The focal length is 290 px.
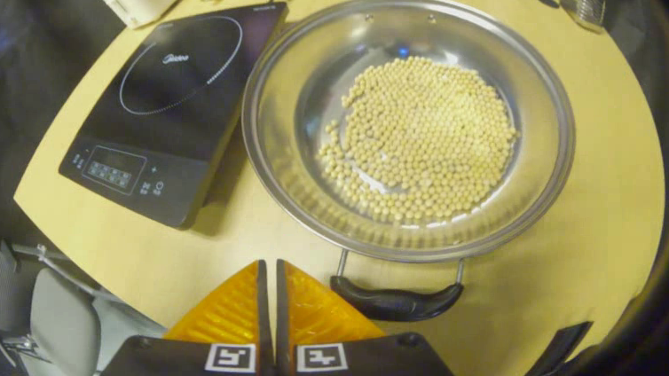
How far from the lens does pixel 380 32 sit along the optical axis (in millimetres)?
244

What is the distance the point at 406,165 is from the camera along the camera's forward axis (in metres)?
0.232

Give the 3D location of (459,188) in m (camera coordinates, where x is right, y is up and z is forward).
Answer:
(0.102, -0.003, 0.216)

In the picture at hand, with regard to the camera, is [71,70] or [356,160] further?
[71,70]

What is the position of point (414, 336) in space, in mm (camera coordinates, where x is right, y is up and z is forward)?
(29, -55, 79)

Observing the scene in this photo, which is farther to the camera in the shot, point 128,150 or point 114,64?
point 114,64

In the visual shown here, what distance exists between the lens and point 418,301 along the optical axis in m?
0.185

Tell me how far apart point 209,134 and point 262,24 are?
18.0cm

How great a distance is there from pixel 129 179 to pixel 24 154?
2.354 ft

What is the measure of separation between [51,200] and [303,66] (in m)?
0.431

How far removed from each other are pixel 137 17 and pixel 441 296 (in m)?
0.735

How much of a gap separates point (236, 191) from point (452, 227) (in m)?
0.192

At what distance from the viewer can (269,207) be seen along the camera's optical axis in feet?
0.814

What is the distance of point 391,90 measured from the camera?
256mm

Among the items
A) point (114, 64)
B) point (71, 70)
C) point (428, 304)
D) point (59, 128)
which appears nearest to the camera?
point (428, 304)

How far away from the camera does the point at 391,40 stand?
0.250 meters

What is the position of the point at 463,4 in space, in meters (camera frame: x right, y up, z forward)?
(0.140, 0.187, 0.201)

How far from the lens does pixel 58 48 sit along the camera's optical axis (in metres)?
0.430

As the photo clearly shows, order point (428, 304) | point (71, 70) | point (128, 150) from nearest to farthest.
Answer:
point (428, 304) → point (128, 150) → point (71, 70)

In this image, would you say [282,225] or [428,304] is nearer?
[428,304]

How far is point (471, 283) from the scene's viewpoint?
7.94 inches

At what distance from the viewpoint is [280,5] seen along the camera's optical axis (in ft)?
0.957

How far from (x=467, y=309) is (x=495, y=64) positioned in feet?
0.799
